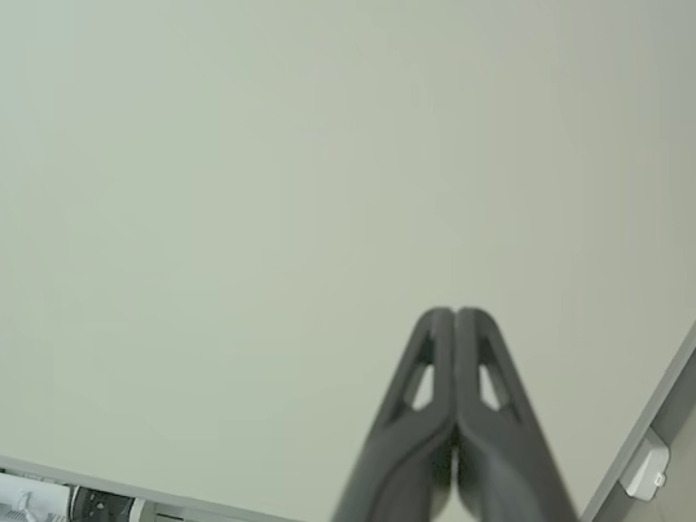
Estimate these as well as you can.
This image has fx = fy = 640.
Seen from the camera, the surface at (x=581, y=385) lies at a depth of 0.825 m.
From the viewpoint of this photo, the surface at (x=26, y=191) is 0.790 m away.
The estimated depth of the surface at (x=191, y=232) from the camera is 0.789 m.
The camera sees the surface at (x=429, y=201) at a depth of 0.736 m.
From the lens, the surface at (x=462, y=34) is about 0.653 m away.
